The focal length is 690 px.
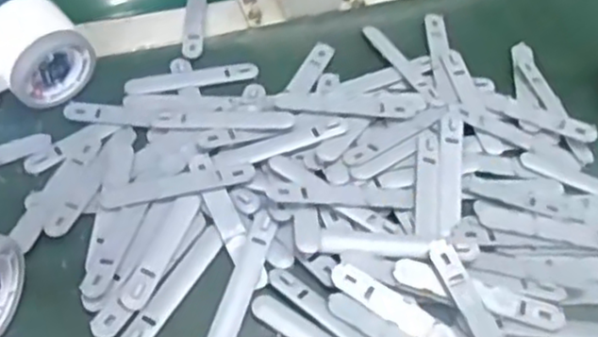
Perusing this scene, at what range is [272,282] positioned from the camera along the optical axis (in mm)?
393

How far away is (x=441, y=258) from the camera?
0.399 meters

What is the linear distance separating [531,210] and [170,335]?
0.234 m

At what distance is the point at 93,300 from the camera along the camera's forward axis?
1.228ft

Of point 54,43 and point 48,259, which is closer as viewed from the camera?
point 48,259

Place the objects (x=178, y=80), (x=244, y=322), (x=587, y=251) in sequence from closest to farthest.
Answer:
1. (x=244, y=322)
2. (x=587, y=251)
3. (x=178, y=80)

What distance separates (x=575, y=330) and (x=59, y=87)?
353mm

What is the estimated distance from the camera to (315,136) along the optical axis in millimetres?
449

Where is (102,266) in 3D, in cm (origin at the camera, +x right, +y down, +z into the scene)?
(-11.1, 5.6, 38.6)

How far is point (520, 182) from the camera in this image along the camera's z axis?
454 mm

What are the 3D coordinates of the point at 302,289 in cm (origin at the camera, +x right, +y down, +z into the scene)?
(0.2, 6.8, 39.2)

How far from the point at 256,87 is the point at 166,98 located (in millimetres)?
63

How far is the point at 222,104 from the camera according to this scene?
1.519 feet

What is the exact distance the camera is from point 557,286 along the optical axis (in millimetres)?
402

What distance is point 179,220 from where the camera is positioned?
16.18 inches

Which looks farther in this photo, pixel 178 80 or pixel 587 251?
pixel 178 80

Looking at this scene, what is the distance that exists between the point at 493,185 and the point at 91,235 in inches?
9.94

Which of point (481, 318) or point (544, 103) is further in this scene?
point (544, 103)

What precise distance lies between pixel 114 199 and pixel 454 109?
0.771ft

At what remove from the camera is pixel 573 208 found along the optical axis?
0.446 m

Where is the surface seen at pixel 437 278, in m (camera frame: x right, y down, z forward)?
(0.078, 0.062, 0.395)

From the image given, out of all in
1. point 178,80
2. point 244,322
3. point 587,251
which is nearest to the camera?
point 244,322

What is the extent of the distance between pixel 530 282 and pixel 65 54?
1.053ft
